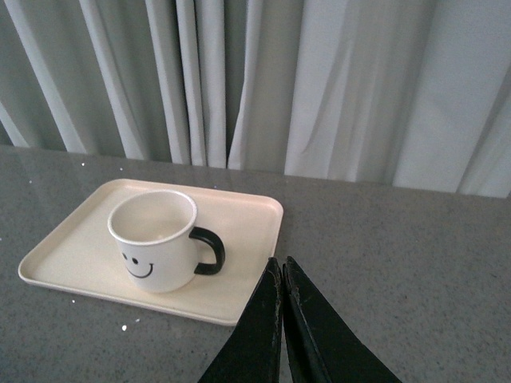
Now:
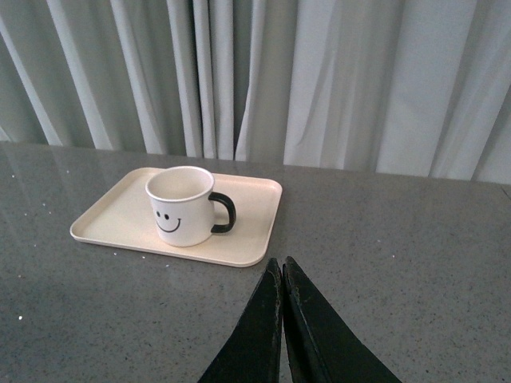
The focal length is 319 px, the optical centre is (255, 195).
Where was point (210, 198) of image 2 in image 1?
[191, 236]
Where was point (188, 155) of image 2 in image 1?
[174, 161]
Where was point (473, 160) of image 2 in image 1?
out of view
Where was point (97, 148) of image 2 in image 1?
[68, 150]
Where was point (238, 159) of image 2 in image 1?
[231, 167]
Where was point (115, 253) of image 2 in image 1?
[73, 300]
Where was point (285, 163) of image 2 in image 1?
[287, 173]
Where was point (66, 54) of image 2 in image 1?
[22, 41]
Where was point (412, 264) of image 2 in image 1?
[448, 320]
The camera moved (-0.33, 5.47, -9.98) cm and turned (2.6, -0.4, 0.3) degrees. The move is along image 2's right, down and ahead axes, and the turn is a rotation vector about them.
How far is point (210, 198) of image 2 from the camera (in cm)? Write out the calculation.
In image 1: (191, 236)
Lens distortion: small
With the camera's turn undone = (191, 236) rotated by (-2.6, 0.4, -0.3) degrees = (193, 251)
Disparity in y = 251 - 198 = 53 px
Pixels from centre = 251 - 195 = 56 px
Depth = (focal length × move down - pixels from centre × move ahead) / disparity = (319 × 5.47 - 56 × (-9.98)) / 53 = (1744.93 - (-558.88)) / 53 = 2303.81 / 53 = 43.5 cm
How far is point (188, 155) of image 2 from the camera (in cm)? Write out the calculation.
In image 1: (174, 161)
Lens distortion: small
With the camera's turn undone = (174, 161) rotated by (-2.6, 0.4, -0.3) degrees = (177, 176)
Disparity in y = 176 - 155 = 21 px
Pixels from centre = 176 - 195 = -19 px
Depth = (focal length × move down - pixels from centre × move ahead) / disparity = (319 × 5.47 - (-19) × (-9.98)) / 21 = (1744.93 - 189.62) / 21 = 1555.31 / 21 = 74.1 cm
